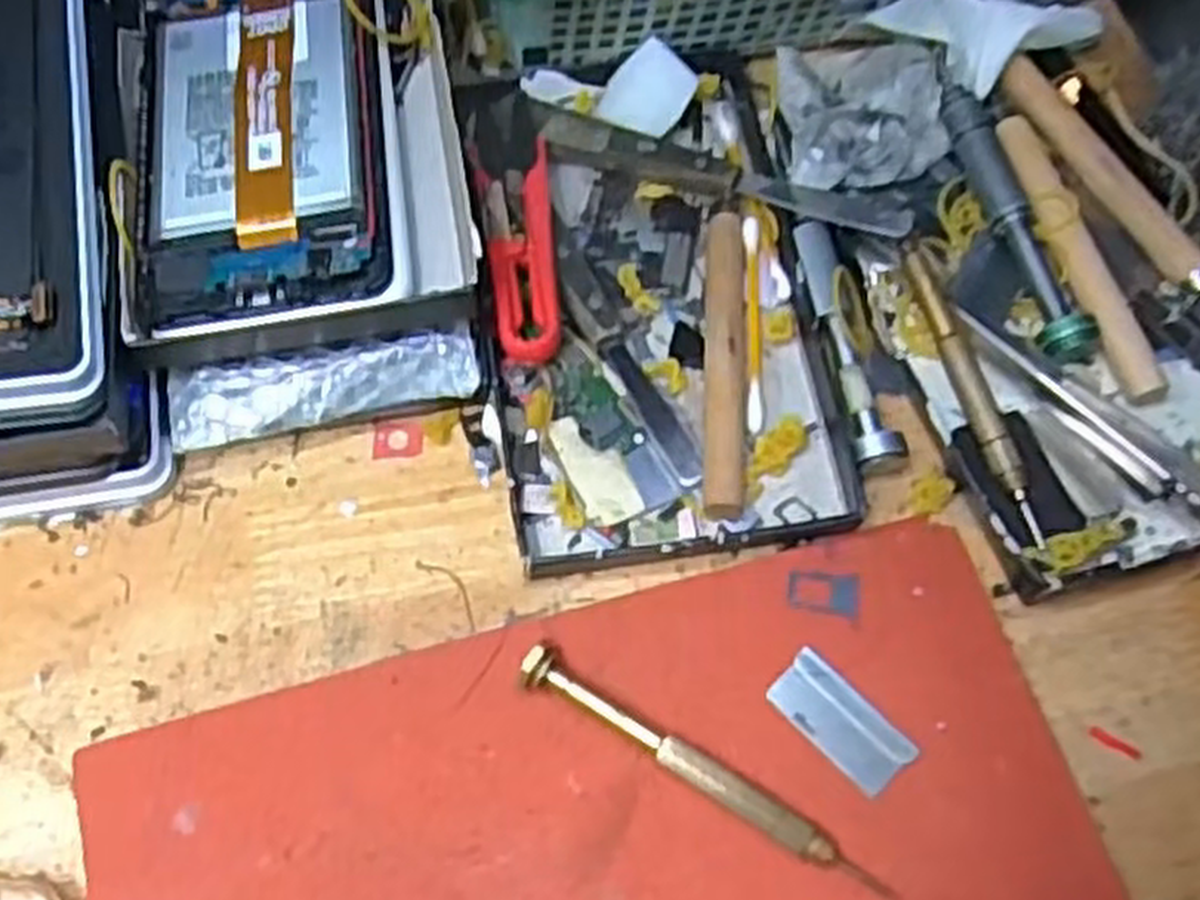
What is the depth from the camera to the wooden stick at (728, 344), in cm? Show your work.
Edges: (726, 207), (724, 518)
Actual size parallel to the image plane ≈ 9.3 cm
Size in pixels = √((726 - 724)² + (518 - 207)²) = 311 px
Focal length ≈ 1150 px
Distance from the camera = focal length × actual size / size in pixels = 1150 × 9.3 / 311 = 34.4 cm
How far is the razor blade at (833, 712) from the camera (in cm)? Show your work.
Edges: (783, 670), (895, 776)
Actual size parallel to the image plane ≈ 4.1 cm
Size in pixels = √((895 - 783)² + (776 - 670)²) = 154 px
Distance from the camera = focal length × actual size / size in pixels = 1150 × 4.1 / 154 = 30.6 cm
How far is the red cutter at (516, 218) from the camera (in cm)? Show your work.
Edges: (502, 99), (544, 363)
Actual size parallel to the image plane ≈ 8.3 cm
Size in pixels = √((544 - 502)² + (363 - 99)²) = 267 px
Distance from the camera = focal length × actual size / size in pixels = 1150 × 8.3 / 267 = 35.7 cm
